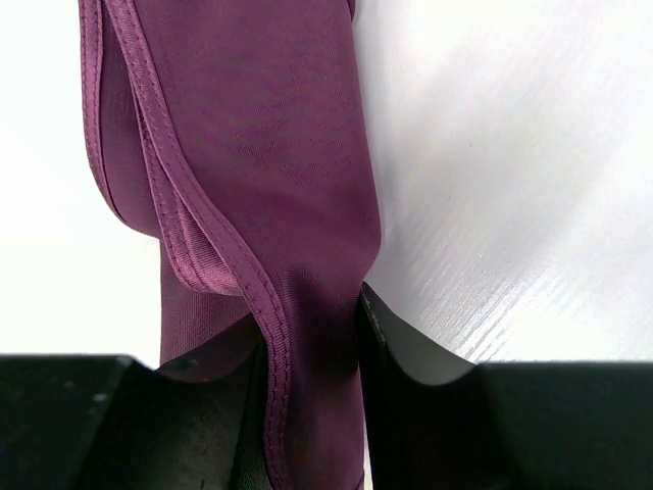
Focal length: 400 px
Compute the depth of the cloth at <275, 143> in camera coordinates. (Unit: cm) It's about 13.7 cm away.
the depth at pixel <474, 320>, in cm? About 15.0 cm.
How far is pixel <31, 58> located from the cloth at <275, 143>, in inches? 5.5 in
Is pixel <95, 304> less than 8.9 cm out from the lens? No
